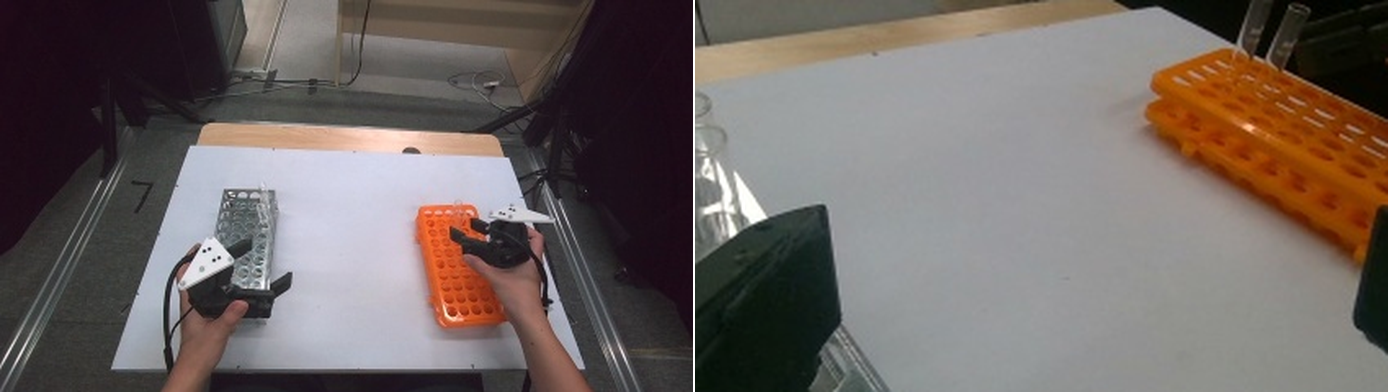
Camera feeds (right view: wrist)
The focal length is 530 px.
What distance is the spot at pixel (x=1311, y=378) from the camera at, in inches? about 10.5 inches
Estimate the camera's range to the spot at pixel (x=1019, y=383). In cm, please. about 23.6 centimetres
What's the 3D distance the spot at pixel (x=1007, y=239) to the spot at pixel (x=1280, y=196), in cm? about 19.5 centimetres
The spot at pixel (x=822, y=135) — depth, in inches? about 14.1 inches
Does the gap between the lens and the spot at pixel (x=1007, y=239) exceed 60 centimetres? no
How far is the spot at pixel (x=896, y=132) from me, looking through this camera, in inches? about 14.7 inches
